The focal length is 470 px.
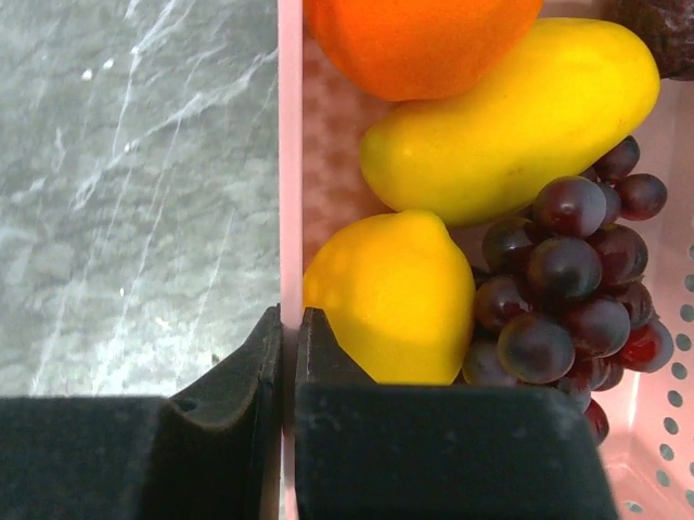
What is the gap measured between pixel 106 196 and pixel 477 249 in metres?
0.17

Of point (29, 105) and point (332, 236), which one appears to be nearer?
point (332, 236)

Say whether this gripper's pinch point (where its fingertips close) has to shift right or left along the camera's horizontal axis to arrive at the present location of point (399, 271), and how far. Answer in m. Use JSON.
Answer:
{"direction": "right", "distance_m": 0.032}

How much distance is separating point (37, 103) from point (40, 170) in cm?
3.0

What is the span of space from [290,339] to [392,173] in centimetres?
7.5

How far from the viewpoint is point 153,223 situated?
21.9cm

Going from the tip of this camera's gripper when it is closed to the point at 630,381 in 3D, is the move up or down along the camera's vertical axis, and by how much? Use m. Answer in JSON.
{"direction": "down", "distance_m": 0.043}

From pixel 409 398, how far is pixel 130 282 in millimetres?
218

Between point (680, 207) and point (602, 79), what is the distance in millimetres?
99

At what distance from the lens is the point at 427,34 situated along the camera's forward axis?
4.80 inches

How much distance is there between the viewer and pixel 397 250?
15.1 cm

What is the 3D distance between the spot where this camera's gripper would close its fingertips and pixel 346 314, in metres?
0.01

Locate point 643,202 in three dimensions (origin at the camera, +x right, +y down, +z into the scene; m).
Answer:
(0.106, -0.021, 0.175)

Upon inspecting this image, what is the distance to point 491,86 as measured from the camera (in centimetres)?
15.2

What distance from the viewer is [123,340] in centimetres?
22.8

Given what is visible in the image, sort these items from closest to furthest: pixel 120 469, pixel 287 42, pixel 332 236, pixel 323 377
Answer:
pixel 120 469 < pixel 323 377 < pixel 287 42 < pixel 332 236

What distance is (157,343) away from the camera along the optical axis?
0.23 meters

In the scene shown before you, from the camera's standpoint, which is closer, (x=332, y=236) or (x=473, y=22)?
(x=473, y=22)

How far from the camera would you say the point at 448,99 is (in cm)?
15.6

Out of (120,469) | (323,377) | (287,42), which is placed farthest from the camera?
(287,42)

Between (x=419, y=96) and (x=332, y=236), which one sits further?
(x=332, y=236)

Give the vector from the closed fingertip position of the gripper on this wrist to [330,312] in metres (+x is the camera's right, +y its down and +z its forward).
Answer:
(0.010, -0.001, 0.006)

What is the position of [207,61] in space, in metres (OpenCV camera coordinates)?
(-0.063, -0.090, 0.208)

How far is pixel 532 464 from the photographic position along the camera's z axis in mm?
31

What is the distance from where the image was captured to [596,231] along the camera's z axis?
0.524 ft

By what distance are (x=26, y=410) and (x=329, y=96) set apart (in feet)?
0.55

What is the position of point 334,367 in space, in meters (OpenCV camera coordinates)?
(-0.003, 0.021, 0.092)
